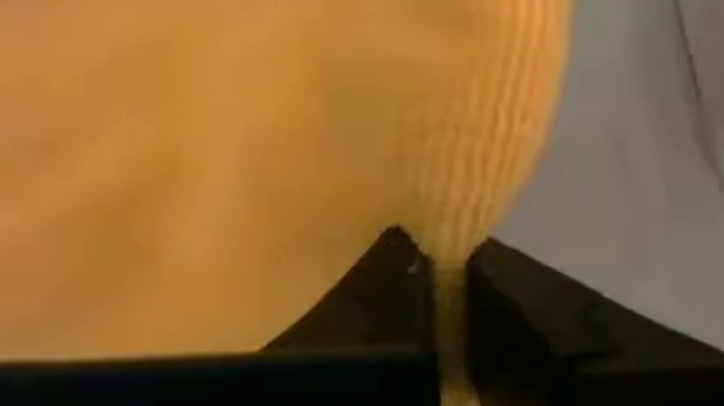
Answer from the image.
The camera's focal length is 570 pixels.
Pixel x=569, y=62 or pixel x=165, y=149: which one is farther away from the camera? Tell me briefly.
That's pixel x=569, y=62.
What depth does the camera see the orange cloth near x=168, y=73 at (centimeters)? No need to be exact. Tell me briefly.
The camera is 15 cm from the orange cloth near x=168, y=73.
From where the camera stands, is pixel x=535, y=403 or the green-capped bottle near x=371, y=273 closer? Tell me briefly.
No green-capped bottle in view, so I can't say.
